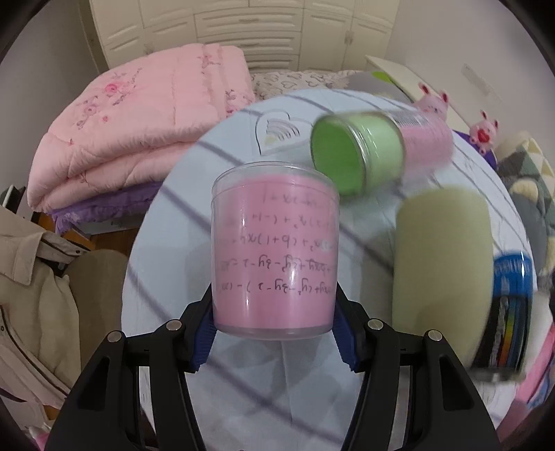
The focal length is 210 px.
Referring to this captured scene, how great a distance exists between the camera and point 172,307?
0.122m

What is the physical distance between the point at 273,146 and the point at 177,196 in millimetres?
93

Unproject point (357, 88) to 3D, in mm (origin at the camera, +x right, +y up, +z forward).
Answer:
(428, 705, 846)

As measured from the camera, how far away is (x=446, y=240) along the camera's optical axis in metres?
0.084

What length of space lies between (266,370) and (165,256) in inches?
3.98

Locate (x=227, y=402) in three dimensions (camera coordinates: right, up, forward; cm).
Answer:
(-2.7, -10.5, 9.6)

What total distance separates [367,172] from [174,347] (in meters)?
0.131

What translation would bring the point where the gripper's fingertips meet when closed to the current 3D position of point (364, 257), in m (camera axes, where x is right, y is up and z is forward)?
(0.065, 0.015, 0.010)

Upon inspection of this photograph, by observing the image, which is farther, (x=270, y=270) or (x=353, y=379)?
(x=353, y=379)

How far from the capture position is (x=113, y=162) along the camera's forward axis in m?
0.481

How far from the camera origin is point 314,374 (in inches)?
4.18

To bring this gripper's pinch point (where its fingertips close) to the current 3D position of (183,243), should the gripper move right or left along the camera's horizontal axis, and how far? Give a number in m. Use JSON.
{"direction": "left", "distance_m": 0.063}

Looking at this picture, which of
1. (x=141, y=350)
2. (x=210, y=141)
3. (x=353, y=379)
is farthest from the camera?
(x=210, y=141)

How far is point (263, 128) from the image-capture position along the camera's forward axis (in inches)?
7.58

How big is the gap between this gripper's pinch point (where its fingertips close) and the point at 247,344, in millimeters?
41

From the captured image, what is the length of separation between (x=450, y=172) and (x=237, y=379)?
296mm

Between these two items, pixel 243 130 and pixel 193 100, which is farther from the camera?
pixel 193 100

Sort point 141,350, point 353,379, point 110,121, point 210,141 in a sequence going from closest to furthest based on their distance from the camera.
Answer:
point 141,350, point 353,379, point 210,141, point 110,121

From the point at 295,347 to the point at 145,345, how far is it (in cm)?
8.5

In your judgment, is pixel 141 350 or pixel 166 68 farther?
pixel 166 68

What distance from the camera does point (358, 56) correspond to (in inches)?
49.51

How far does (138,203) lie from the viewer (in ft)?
2.072

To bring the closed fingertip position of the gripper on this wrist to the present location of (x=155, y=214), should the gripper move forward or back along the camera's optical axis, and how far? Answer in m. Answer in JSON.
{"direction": "forward", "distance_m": 0.023}

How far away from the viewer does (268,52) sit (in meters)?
1.235

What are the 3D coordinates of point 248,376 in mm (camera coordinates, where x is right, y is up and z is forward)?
(-14, -88, 105)

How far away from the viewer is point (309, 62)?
4.384 ft

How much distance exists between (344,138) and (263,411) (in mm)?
174
